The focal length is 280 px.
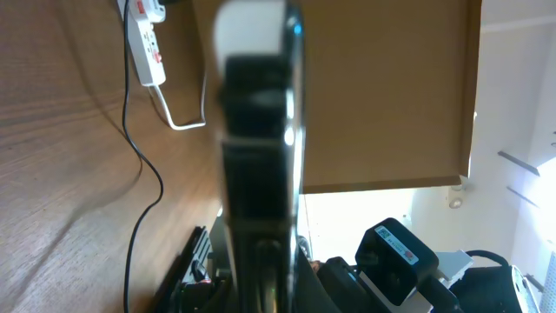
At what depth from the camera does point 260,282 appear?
2.59 inches

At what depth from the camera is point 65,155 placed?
324mm

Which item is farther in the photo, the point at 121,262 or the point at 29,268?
the point at 121,262

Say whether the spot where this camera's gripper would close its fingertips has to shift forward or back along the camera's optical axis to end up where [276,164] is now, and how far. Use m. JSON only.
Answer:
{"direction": "back", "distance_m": 0.039}

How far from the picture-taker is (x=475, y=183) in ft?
8.113

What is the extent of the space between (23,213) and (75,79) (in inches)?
6.77

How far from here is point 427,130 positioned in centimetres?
86.6

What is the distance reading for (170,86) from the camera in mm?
608

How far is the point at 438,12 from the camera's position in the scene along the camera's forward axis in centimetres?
77.3

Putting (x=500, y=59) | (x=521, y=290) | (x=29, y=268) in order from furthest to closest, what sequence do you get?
(x=500, y=59)
(x=29, y=268)
(x=521, y=290)

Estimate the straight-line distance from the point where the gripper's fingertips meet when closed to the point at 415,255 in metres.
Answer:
0.120

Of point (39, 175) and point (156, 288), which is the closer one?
point (39, 175)

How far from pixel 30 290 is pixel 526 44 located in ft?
9.468

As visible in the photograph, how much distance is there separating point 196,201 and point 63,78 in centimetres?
40.7

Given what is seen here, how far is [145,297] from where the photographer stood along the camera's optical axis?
437mm

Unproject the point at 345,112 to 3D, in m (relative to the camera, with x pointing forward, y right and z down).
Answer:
(0.875, 0.207, -0.137)

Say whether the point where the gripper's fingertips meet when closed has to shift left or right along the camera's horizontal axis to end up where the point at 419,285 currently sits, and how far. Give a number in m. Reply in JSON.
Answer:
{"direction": "right", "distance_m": 0.088}

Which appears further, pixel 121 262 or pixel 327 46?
pixel 327 46

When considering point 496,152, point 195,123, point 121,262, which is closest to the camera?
point 121,262

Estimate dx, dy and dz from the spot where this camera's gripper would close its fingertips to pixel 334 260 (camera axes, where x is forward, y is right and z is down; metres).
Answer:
(0.137, 0.047, 0.052)

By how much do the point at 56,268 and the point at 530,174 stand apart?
10.257ft

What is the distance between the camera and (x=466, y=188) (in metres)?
2.501

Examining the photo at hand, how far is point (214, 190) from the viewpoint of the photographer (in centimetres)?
82.0

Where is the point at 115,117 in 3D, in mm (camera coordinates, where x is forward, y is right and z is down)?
(418, -244, -58)

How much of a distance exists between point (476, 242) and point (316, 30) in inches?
110.87

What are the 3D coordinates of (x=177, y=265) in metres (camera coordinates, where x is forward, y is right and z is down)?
(0.554, -0.199, 0.214)

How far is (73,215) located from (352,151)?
76.1 centimetres
